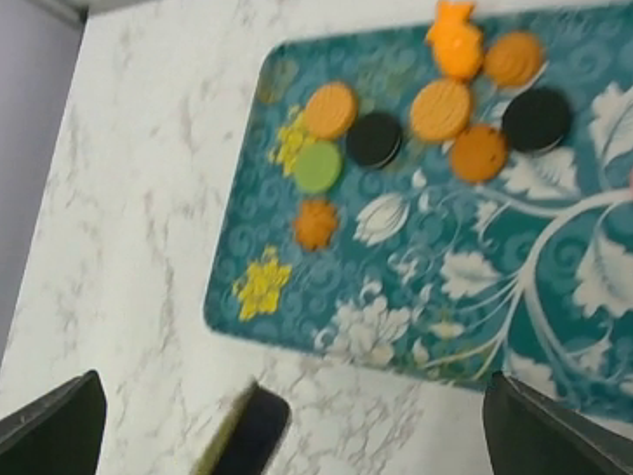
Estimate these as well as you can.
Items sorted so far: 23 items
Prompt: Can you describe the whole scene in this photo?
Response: A teal tray with a pale floral pattern sits on a white marbled surface. Several small round items in orange, black and green are gathered on its upper part, along with an orange fish-shaped piece. Dark gripper parts show along the bottom edge of the view.

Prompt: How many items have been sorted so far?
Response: 23 items

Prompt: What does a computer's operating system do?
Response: It manages the hardware and lets other programs run.

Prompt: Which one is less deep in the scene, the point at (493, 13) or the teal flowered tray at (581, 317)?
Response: The teal flowered tray at (581, 317).

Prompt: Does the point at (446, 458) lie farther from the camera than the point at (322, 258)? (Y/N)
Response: N.

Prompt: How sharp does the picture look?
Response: Soft and somewhat blurry

